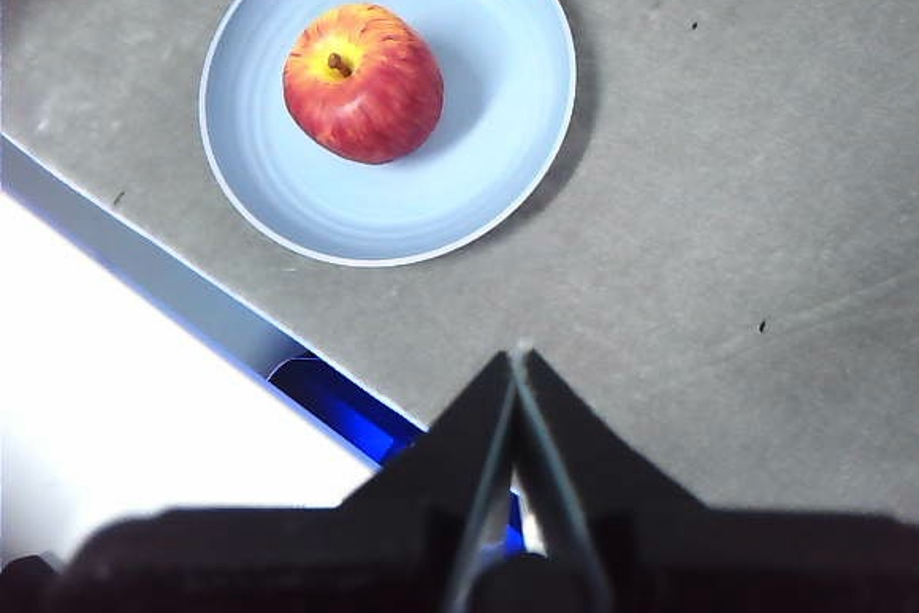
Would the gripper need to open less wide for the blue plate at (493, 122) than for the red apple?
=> no
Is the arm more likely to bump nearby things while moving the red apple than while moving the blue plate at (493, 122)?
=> no
